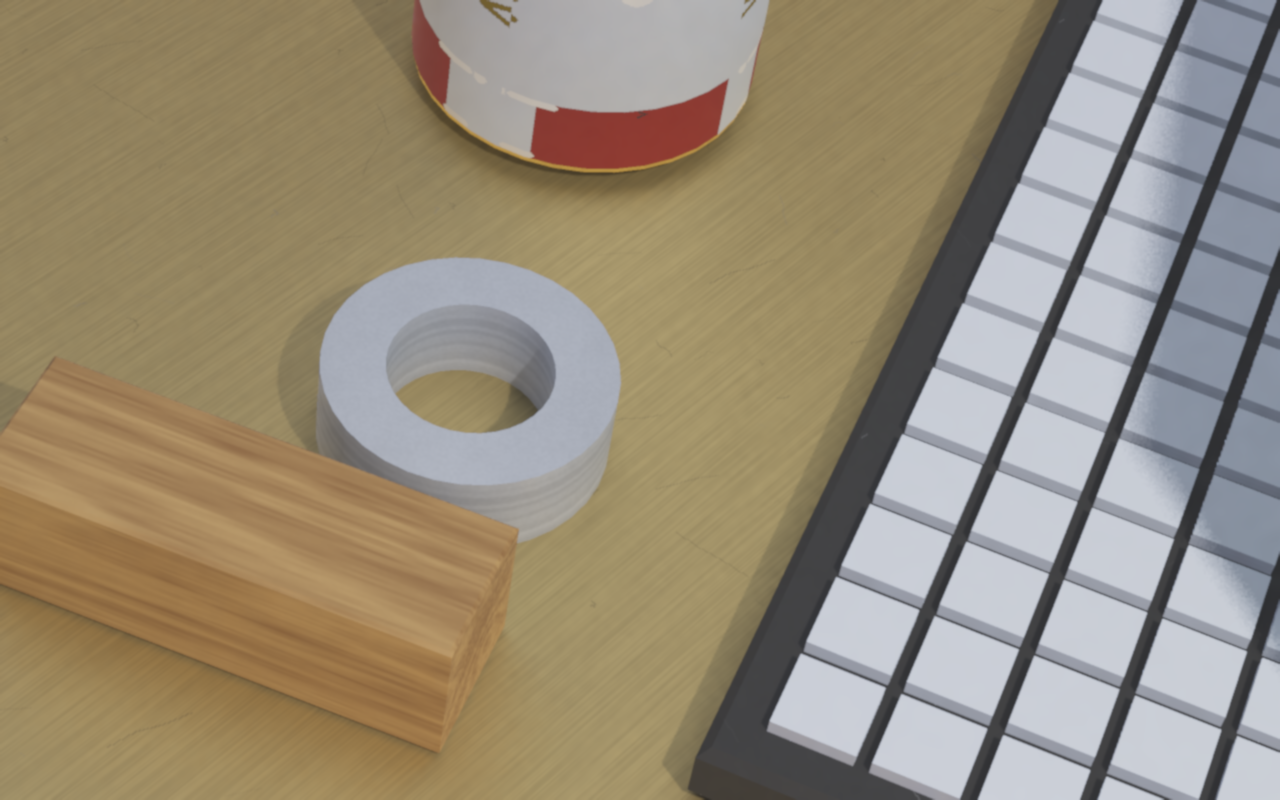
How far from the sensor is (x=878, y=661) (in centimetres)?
51.0

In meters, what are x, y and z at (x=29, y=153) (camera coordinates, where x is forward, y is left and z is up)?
(0.588, 0.124, 0.050)

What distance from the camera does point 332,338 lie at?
0.540 m

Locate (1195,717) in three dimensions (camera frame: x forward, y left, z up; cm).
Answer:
(51.4, -9.9, -5.7)

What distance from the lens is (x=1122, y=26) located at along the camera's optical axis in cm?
63.2

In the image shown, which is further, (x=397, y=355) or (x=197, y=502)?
(x=397, y=355)

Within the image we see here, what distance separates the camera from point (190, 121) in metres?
0.600

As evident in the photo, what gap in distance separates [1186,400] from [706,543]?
0.099 m

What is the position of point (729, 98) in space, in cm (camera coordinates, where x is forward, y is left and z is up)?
(60.4, -1.9, 6.3)

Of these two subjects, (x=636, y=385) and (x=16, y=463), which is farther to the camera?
(x=636, y=385)

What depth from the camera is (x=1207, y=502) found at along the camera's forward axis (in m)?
0.543

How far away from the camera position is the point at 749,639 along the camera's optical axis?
53.0 centimetres

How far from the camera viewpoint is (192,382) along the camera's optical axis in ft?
1.817

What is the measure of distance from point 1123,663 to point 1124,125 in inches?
5.57

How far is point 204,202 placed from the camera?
0.585 meters

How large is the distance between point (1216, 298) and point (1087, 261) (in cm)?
2.7

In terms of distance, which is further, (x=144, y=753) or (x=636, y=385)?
(x=636, y=385)

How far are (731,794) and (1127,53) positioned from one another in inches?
8.25

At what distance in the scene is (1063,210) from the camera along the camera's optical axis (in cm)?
59.0

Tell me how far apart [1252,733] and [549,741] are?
125mm

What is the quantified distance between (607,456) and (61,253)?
0.117 m
